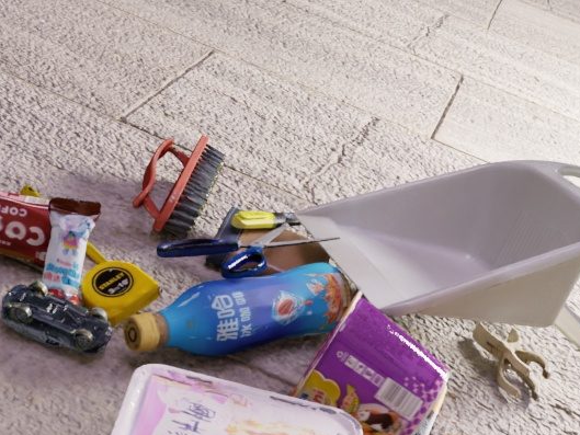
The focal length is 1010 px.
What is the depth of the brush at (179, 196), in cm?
101.5
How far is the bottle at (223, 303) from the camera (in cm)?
86.2
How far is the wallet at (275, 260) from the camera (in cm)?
99.2
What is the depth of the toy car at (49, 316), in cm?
80.5
